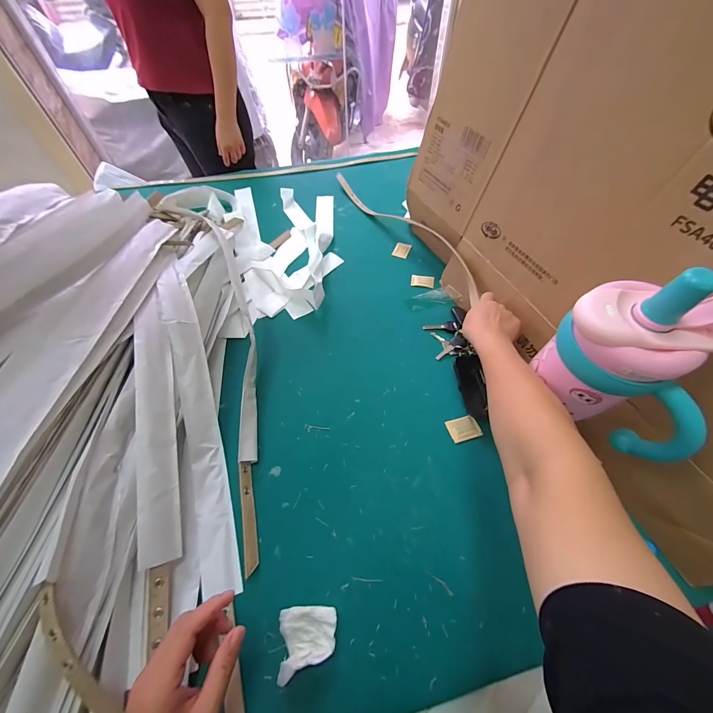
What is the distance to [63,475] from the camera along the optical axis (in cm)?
36.6

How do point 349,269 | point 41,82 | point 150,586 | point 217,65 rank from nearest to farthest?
point 150,586
point 349,269
point 217,65
point 41,82

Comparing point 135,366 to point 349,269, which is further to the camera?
point 349,269

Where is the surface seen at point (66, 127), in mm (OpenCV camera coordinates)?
(-1465, -1160, 1548)

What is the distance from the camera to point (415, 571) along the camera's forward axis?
0.380m

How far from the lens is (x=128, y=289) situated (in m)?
0.472

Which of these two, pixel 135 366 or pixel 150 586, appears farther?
pixel 135 366

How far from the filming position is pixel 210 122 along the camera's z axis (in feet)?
3.463

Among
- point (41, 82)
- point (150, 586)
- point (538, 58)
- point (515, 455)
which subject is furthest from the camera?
point (41, 82)

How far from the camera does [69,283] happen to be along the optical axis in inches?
16.71

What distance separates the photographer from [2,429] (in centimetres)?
31.7

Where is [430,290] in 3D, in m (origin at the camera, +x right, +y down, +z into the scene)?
(0.160, -0.144, 0.664)

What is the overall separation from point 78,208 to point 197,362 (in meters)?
0.319

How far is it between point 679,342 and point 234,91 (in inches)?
50.23

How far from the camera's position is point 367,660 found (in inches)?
13.17

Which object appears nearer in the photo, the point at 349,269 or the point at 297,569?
the point at 297,569

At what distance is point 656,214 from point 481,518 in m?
0.413

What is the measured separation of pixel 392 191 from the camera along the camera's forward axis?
3.246 feet

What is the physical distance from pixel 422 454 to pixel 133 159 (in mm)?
2640

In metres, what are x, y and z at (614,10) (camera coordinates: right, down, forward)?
(0.284, -0.381, 0.337)

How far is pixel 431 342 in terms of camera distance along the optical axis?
1.903ft

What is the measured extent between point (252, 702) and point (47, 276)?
0.561m

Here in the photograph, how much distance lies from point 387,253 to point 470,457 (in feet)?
1.641
